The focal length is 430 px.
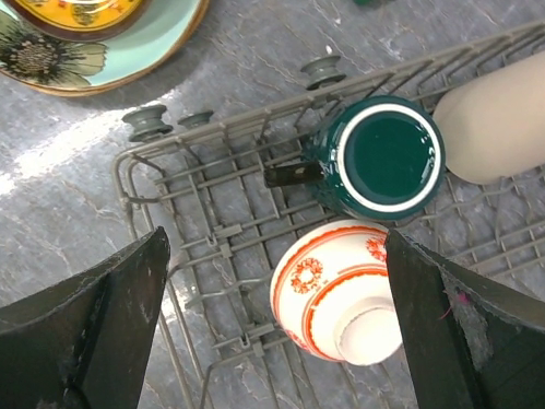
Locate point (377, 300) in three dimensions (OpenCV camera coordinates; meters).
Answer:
(0.069, 0.062, 0.280)

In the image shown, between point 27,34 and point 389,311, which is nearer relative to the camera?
point 389,311

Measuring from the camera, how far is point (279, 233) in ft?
1.174

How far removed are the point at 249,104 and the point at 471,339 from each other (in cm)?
30.0

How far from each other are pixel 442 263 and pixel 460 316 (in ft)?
0.082

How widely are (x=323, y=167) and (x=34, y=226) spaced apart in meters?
0.240

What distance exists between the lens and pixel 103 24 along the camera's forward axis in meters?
0.303

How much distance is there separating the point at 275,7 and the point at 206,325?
274 mm

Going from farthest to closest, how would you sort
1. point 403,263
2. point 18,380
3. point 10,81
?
point 10,81
point 403,263
point 18,380

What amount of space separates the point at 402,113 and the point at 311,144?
0.226 ft

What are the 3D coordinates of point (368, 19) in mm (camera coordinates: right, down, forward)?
(84, -162, 363)

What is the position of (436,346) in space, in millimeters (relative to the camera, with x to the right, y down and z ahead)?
(40, 34, 103)

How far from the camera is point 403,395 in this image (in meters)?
0.371

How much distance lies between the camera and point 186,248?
1.162 feet

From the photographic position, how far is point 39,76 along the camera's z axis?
313 millimetres

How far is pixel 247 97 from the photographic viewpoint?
1.171 ft

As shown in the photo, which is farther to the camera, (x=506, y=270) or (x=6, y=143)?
(x=506, y=270)

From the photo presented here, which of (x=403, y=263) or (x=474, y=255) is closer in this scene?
(x=403, y=263)

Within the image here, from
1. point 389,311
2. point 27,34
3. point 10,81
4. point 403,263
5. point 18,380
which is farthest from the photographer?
point 10,81

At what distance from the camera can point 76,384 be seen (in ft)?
0.284

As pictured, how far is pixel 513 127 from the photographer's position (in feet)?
0.889

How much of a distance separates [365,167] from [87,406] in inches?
8.45

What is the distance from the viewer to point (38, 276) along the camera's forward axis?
0.348 m
